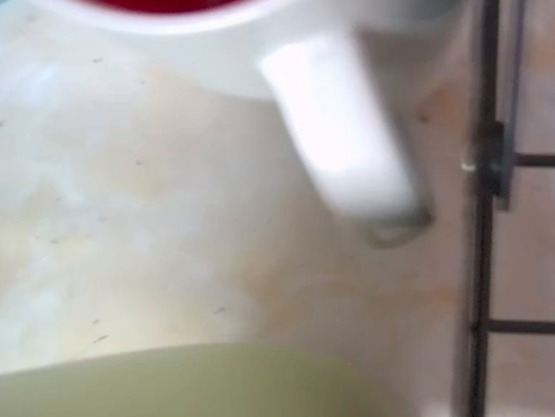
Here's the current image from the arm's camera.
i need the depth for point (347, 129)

Roughly 8.4 centimetres.

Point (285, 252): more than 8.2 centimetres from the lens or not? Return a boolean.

true

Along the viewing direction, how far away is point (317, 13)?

7.7 centimetres from the camera.

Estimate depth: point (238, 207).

Maybe 16.2 centimetres.

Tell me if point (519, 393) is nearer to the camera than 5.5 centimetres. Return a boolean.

false

